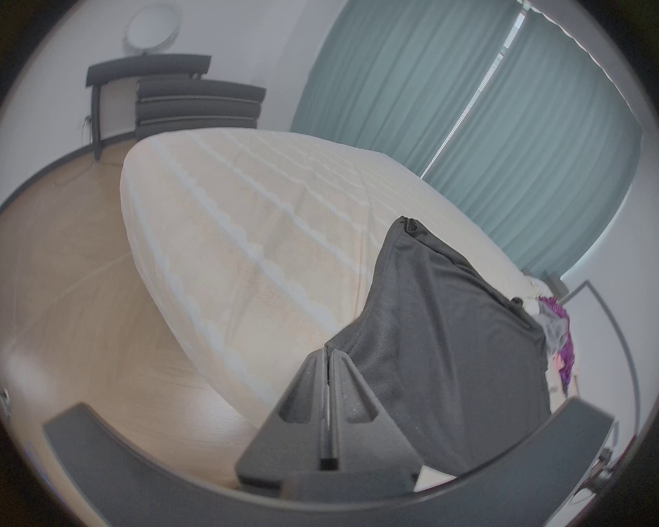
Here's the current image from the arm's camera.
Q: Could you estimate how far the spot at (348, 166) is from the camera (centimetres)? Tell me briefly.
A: 48.0cm.
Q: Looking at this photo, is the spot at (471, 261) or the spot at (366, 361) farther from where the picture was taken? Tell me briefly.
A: That would be the spot at (471, 261).
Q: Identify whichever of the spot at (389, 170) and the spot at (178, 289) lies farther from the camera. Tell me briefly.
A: I think the spot at (389, 170).
